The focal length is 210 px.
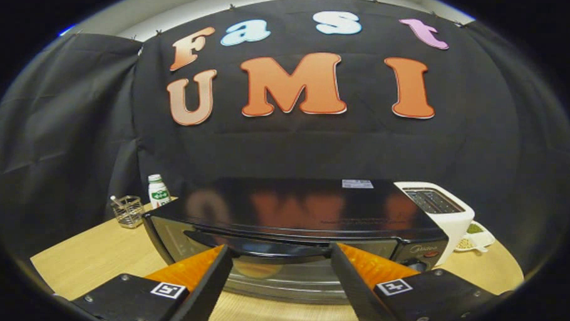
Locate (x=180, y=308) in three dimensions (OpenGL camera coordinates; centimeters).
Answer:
(-4.5, -7.1, -5.6)

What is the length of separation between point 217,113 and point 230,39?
381 millimetres

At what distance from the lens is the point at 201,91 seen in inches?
30.06

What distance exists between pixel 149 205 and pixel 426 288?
938 millimetres

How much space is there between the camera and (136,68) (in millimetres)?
836

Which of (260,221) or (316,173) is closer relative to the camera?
(260,221)

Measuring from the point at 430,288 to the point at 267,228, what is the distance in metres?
0.162

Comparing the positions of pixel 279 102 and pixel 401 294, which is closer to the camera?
pixel 401 294

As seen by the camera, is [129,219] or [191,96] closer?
[129,219]

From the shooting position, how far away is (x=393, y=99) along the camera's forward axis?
1.937 feet

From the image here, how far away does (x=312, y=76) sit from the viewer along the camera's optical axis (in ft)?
2.111

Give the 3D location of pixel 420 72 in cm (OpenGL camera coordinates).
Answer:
(47.9, 37.3, -54.4)

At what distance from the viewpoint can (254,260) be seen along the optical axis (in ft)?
0.523

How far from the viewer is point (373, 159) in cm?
64.2

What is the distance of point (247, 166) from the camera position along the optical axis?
764 mm

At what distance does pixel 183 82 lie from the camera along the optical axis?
781 mm

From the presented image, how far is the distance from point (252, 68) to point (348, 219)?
0.699 m
